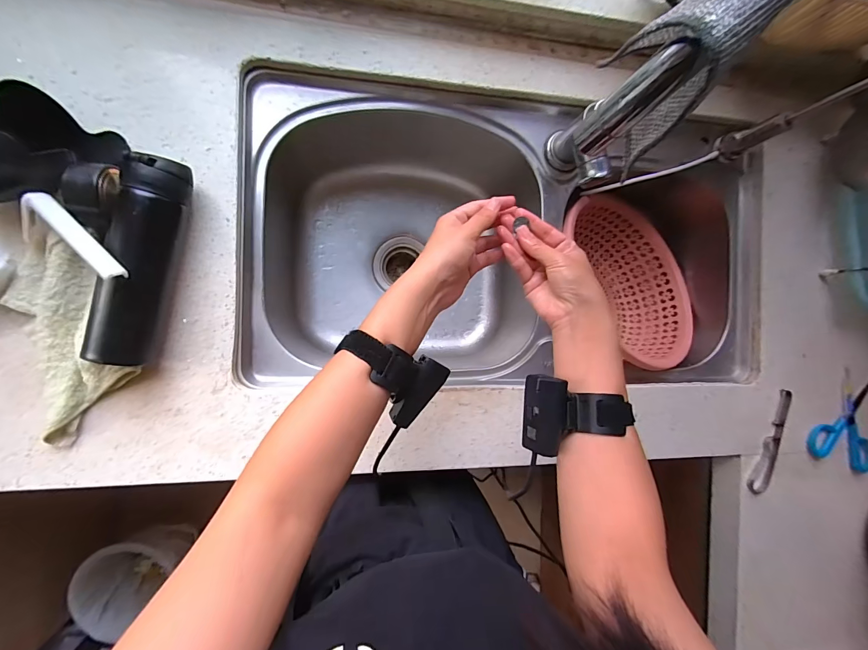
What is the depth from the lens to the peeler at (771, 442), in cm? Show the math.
Edges: (791, 392), (753, 495)
Physical span parallel to the image plane ~ 17.0 cm
Span in the image = sqrt((791 - 753)**2 + (495 - 392)**2) = 110 px
Focal length ~ 370 px
Depth = focal length * physical span / span in the image = 370 * 17.0 / 110 = 57.2 cm
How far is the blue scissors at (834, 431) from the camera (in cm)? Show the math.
Edges: (866, 382), (866, 473)
Physical span parallel to the image plane ~ 14.3 cm
Span in the image = 473 - 382 = 91 px
Depth = focal length * physical span / span in the image = 370 * 14.3 / 91 = 58.1 cm
